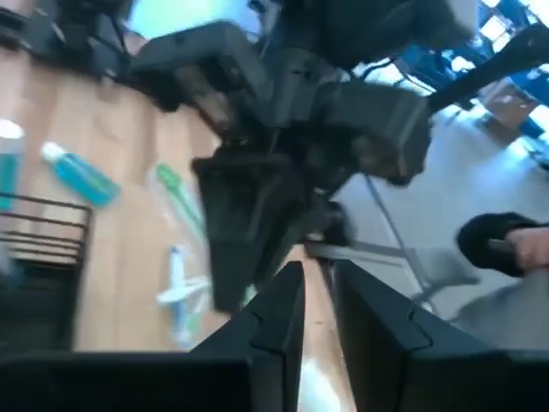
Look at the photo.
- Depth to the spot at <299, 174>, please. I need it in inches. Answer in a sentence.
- Its depth is about 7.7 inches.
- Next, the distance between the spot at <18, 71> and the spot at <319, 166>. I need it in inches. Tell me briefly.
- Close to 19.4 inches.
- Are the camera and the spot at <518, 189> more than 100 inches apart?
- Yes
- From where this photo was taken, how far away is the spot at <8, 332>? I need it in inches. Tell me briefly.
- Looks like 11.6 inches.
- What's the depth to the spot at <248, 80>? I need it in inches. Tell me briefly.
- Maybe 6.1 inches.
